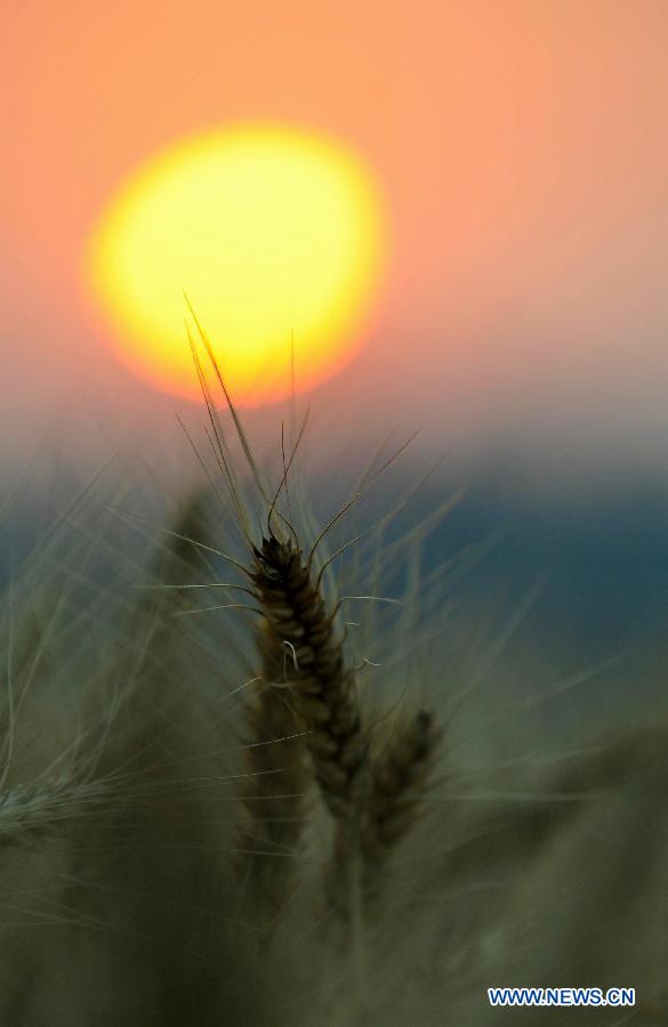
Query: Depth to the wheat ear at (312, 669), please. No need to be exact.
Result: 410 mm
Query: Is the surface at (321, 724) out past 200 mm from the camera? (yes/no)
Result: Yes
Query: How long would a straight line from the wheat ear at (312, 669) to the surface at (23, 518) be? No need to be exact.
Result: 116 mm
